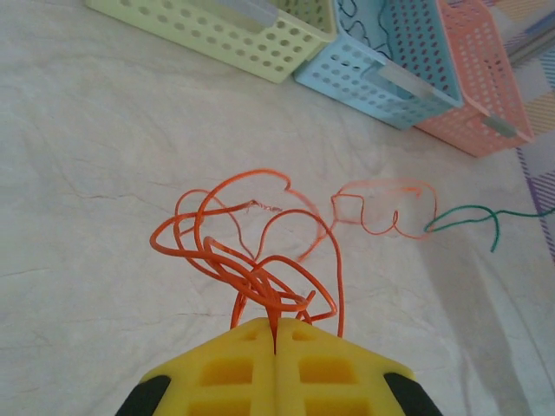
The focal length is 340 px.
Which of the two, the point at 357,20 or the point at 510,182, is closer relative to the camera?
the point at 357,20

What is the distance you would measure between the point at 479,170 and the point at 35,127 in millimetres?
623

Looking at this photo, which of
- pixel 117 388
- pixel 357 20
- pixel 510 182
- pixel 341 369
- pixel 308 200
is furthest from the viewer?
pixel 510 182

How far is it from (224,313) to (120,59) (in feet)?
0.722

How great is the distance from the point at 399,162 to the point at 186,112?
288 millimetres

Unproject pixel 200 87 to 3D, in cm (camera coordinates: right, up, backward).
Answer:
(-6.6, 11.2, -31.1)

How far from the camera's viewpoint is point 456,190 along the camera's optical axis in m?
0.509

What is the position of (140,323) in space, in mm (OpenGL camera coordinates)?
(-87, -75, -222)

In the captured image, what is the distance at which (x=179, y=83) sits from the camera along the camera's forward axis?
0.983 ft

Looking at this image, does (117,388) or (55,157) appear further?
(55,157)

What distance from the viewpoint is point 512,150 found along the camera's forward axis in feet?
2.261

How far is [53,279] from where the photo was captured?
8.02 inches

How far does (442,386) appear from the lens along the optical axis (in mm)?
357

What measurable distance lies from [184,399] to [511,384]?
520 mm

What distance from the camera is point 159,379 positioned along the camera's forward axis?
0.062 meters

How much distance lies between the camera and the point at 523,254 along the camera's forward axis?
1.852 ft

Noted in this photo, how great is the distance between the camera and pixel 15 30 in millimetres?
238
